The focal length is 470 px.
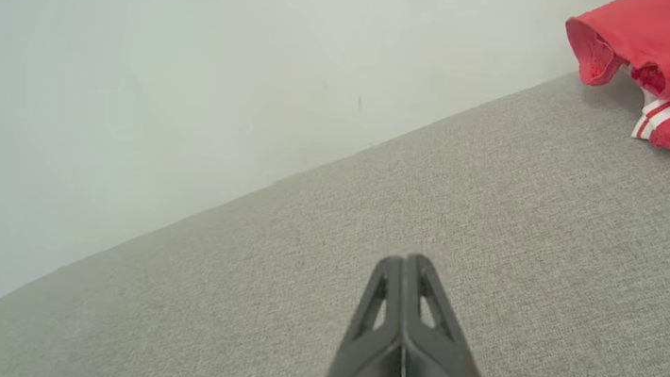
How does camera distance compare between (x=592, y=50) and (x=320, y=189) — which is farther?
(x=320, y=189)

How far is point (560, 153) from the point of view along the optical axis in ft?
0.964

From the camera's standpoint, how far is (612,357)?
169 millimetres

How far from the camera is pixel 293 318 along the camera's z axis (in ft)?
0.918

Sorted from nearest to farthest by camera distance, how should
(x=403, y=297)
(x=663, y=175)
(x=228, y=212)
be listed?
1. (x=403, y=297)
2. (x=663, y=175)
3. (x=228, y=212)

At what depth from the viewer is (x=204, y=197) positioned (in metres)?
0.747

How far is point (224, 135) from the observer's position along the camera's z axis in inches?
27.10

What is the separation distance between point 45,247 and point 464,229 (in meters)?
0.799

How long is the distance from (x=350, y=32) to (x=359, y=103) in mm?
90

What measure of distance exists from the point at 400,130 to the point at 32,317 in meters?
0.457

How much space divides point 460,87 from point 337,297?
411 mm

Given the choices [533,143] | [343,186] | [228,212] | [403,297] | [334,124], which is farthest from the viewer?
[334,124]

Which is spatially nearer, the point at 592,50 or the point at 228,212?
the point at 592,50

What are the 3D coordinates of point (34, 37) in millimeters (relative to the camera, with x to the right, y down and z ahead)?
(-372, -189, 659)

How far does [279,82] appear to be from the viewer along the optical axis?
0.637 meters

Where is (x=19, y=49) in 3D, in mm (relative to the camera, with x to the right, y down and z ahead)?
(-398, -176, 673)

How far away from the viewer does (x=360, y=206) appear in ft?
1.163

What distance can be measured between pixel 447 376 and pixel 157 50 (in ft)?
2.139

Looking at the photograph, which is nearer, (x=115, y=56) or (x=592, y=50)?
(x=592, y=50)

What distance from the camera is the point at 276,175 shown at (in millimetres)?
710

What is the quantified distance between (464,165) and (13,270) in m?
0.862

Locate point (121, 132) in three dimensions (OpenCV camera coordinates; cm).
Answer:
(-29.3, -7.7, 71.3)

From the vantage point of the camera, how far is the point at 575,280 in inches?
8.05
